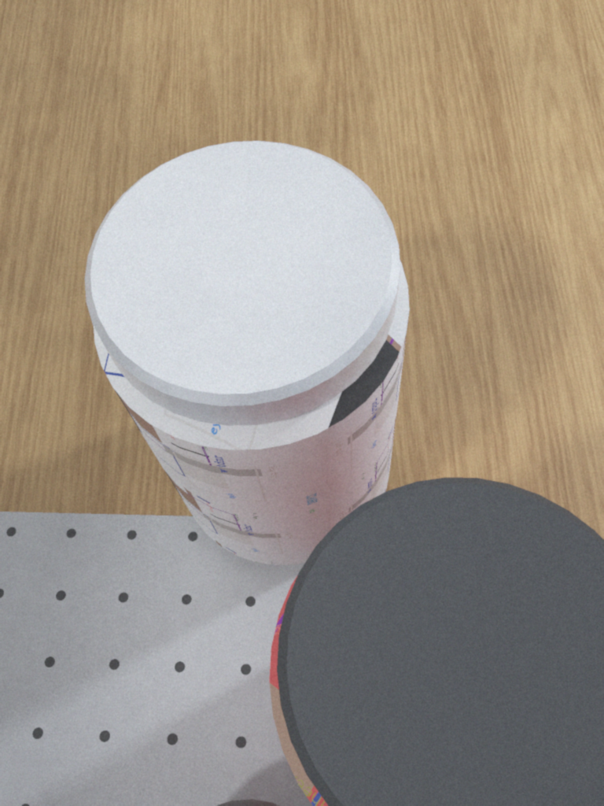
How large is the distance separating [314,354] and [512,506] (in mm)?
54

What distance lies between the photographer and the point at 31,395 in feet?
1.116

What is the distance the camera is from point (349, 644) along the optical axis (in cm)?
14.8

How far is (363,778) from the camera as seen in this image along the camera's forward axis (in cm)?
13.9

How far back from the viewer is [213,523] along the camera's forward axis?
0.266m

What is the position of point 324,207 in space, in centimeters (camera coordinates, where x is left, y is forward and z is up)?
(-0.5, 19.5, 4.8)

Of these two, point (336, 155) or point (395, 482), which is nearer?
point (395, 482)

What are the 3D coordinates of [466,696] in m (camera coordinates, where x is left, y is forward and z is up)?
(-0.030, 0.143, -0.053)

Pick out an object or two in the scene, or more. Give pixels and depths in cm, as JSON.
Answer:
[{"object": "jar", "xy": [255, 338], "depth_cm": 18.0}]

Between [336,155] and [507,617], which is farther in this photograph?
[336,155]

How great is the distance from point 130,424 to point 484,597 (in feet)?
0.694

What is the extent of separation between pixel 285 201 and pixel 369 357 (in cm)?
4.5

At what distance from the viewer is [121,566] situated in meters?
0.306

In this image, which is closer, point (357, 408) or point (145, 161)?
point (357, 408)

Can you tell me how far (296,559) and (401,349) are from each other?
0.115 metres

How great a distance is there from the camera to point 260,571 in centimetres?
30.2

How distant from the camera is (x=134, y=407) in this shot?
0.196 m

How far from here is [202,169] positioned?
0.202m
